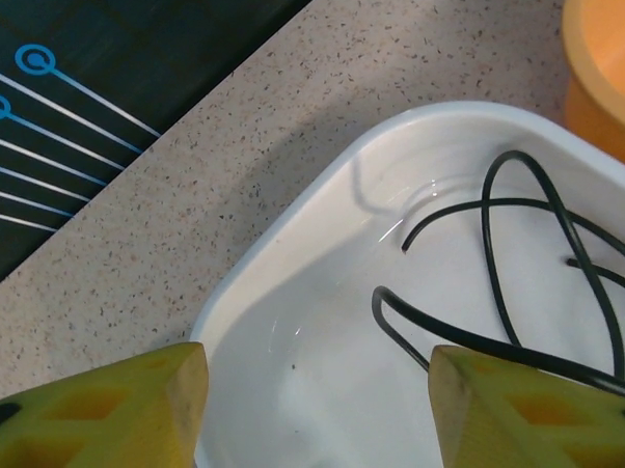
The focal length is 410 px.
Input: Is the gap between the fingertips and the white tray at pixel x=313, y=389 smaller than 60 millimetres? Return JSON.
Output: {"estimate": false}
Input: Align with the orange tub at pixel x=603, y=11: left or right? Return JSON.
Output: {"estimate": "right"}
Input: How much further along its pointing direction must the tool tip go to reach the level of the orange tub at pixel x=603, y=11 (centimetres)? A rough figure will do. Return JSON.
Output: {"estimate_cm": 9}
